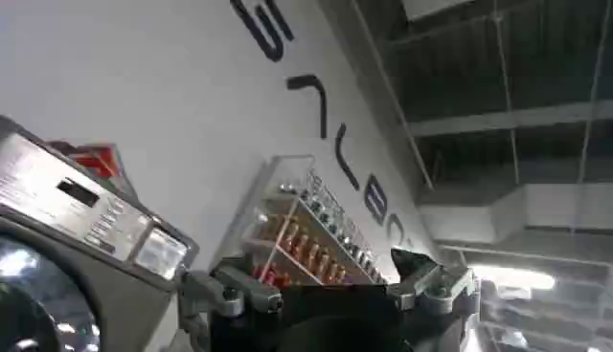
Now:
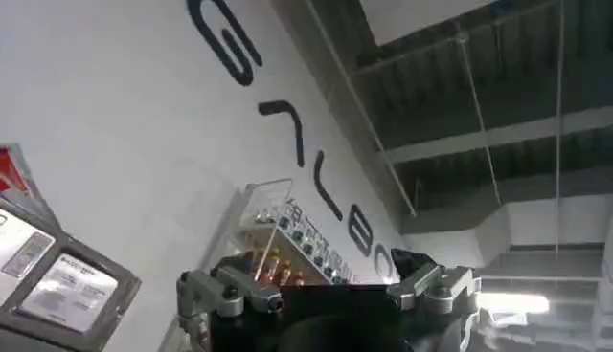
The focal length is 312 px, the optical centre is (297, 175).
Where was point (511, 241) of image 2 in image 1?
[527, 221]
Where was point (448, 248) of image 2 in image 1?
[462, 222]
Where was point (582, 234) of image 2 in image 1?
[602, 222]
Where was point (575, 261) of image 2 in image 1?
[587, 247]
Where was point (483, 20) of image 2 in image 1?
out of view
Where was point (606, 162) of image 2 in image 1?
out of view
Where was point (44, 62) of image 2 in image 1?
out of view
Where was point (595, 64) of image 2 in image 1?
out of view
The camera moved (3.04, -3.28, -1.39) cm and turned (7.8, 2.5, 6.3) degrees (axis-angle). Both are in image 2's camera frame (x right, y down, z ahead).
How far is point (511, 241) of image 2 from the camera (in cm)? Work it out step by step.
In image 1: (527, 221)
Lens distortion: small
Corrected for the turn = (527, 221) rotated by (-7.8, -2.5, -6.3) degrees = (518, 238)
Disparity in x = 518 - 511 = 7 px, too small to triangulate
Estimated depth ~ 270.2 cm
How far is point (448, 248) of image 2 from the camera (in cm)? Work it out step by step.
In image 1: (462, 222)
Lens distortion: small
Corrected for the turn = (462, 222) rotated by (-7.8, -2.5, -6.3) degrees = (455, 247)
Disparity in x = 455 - 448 = 7 px, too small to triangulate
Estimated depth ~ 259.2 cm
